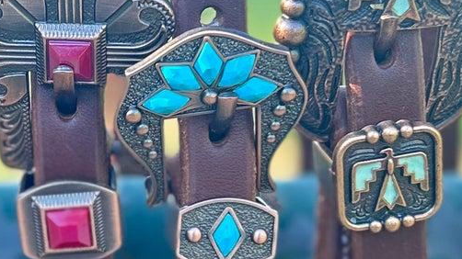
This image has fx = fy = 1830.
Width across the turquoise flower buckle near (210, 98), please. Give it in inches.
roughly 1.5 inches
What's the camera's distance to the turquoise flower buckle near (210, 98) in inches?
roughly 14.4 inches
